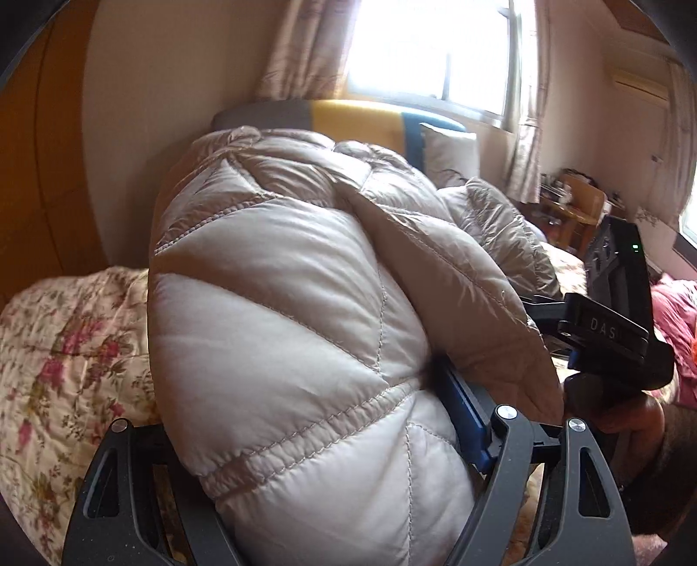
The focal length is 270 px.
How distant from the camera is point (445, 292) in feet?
0.326

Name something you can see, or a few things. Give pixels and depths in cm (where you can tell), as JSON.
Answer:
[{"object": "floral bedspread", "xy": [57, 357]}, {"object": "white pillow", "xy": [449, 153], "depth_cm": 94.0}, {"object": "cluttered desk", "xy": [575, 205]}, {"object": "curtained window", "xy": [436, 48]}]

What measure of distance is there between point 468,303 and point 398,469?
0.217 ft

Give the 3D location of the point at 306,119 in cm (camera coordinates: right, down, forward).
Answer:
(-16.0, -64.3, 84.8)

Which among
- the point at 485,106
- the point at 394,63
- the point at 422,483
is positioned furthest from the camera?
the point at 485,106

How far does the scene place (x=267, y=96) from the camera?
0.865 metres

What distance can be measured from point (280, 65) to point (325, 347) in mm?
1226

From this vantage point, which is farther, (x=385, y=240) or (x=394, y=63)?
(x=394, y=63)

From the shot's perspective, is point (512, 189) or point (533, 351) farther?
point (512, 189)

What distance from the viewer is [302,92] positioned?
0.902m

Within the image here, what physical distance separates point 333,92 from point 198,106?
60.9 cm

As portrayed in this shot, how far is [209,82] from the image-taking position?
795 millimetres

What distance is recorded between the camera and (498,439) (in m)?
0.064

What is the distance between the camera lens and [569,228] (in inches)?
57.20

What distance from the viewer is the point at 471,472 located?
65 millimetres

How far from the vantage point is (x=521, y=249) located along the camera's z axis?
0.150 meters

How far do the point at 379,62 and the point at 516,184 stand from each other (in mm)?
1143

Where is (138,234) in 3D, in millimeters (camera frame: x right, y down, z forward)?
(-1073, -295, 1040)
